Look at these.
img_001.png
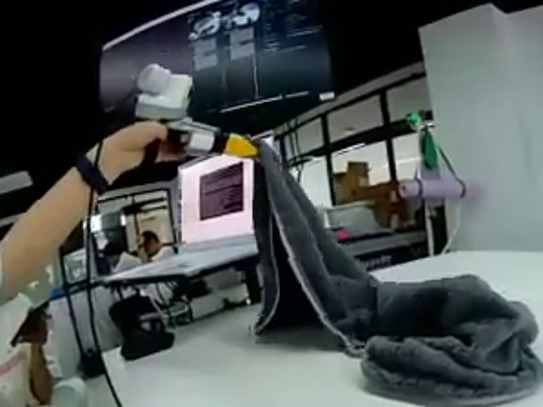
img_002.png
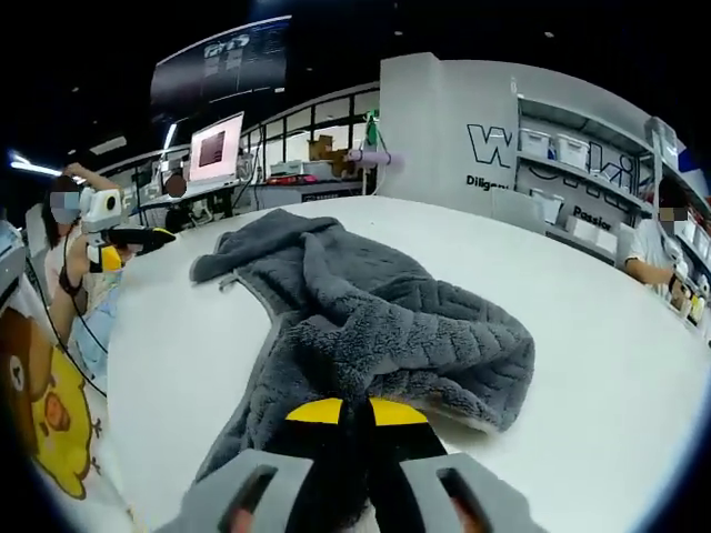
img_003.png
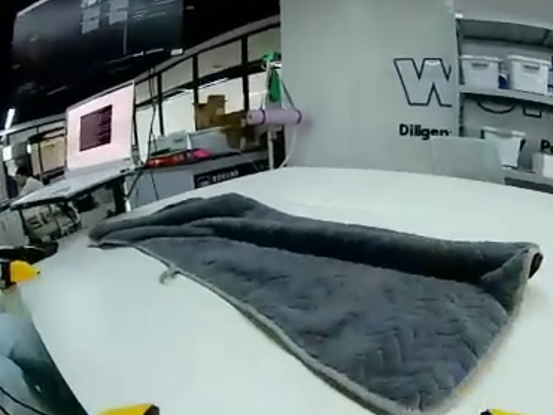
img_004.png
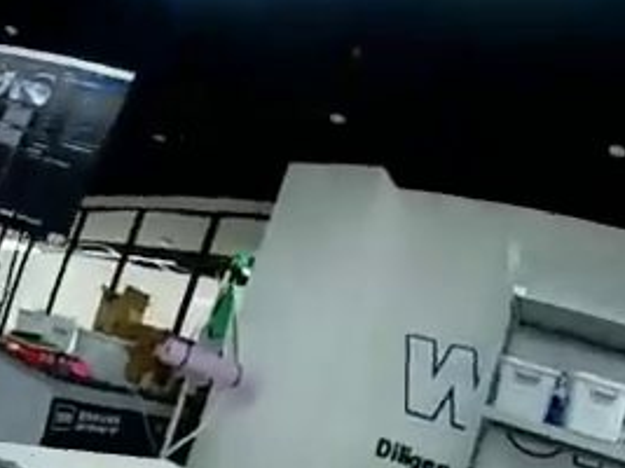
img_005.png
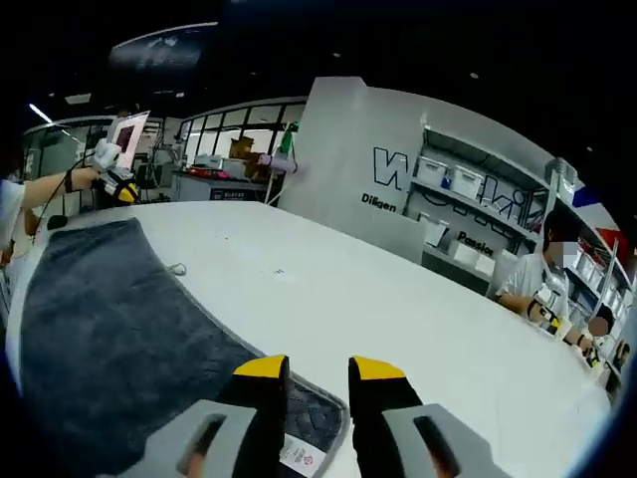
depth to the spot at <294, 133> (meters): 2.57
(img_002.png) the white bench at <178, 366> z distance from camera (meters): 0.16
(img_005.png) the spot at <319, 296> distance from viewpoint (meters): 0.40
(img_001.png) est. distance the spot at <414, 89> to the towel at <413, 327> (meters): 3.79
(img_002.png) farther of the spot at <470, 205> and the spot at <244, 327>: spot at <470, 205>
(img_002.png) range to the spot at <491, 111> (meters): 1.69
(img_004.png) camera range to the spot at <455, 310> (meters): 2.82
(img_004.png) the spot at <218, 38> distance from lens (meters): 2.74
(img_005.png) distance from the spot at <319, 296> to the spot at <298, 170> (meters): 2.60
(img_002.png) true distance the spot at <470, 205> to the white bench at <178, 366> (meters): 2.81
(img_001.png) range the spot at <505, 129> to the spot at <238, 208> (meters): 2.41
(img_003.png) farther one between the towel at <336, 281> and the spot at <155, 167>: spot at <155, 167>
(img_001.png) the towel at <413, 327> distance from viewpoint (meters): 0.34
